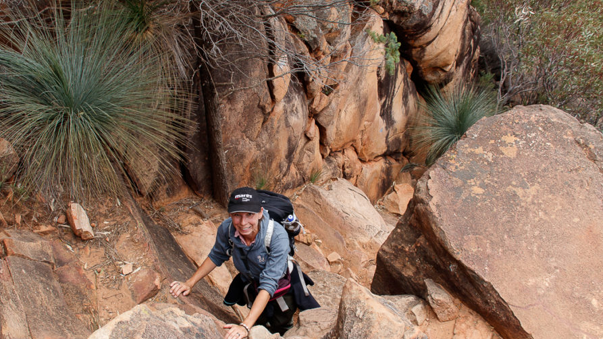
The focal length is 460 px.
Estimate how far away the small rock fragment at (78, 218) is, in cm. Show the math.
Endpoints: (71, 201), (87, 240)
Actual size ≈ 36.1 cm
Apparent size = sqrt((87 - 71)^2 + (240 - 201)^2) = 42 px
Depth = focal length * actual size / apparent size = 460 * 36.1 / 42 = 395.4 cm
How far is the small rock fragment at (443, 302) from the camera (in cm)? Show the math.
Endpoints: (427, 278), (453, 320)
Actual size ≈ 37.7 cm
Apparent size = sqrt((453 - 427)^2 + (320 - 278)^2) = 49 px
Depth = focal length * actual size / apparent size = 460 * 37.7 / 49 = 353.9 cm
